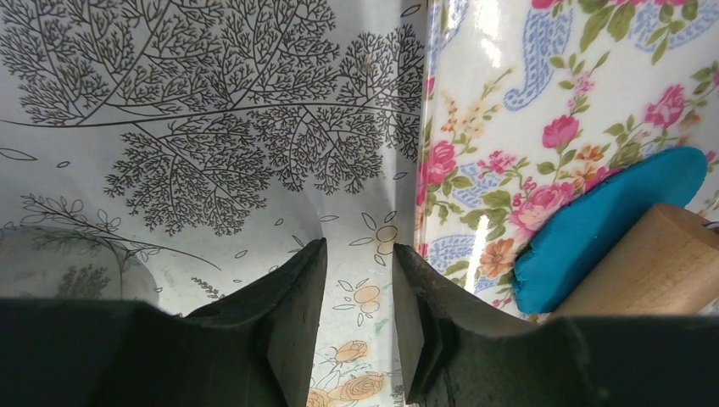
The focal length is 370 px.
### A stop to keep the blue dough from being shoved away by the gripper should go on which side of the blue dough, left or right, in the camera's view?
right

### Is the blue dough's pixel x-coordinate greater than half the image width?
yes

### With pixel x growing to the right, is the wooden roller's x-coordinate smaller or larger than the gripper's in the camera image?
larger

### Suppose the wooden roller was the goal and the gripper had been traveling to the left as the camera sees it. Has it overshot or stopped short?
overshot

